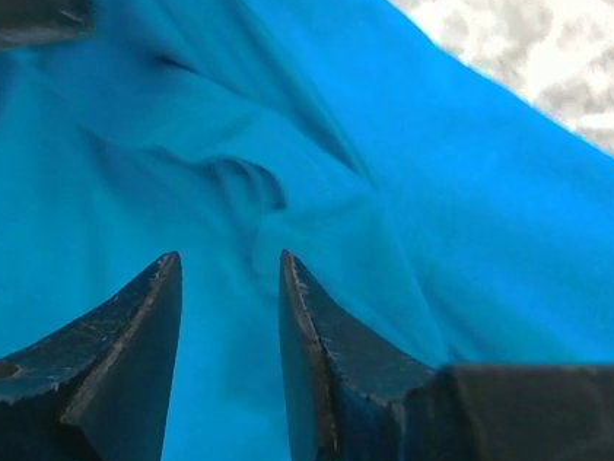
Measured from the camera, the fabric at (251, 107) is 18 cm away.
